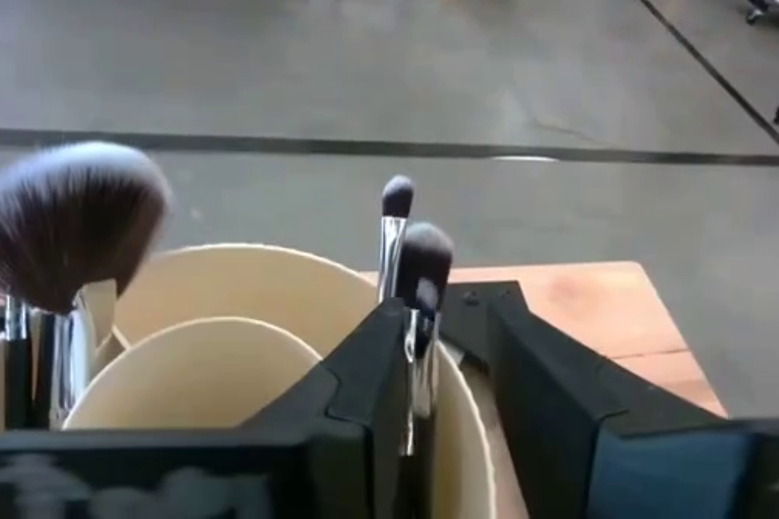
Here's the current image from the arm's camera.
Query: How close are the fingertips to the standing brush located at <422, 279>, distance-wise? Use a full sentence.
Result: The straight-line distance between the gripper tips and the standing brush located at <422, 279> is 39 millimeters.
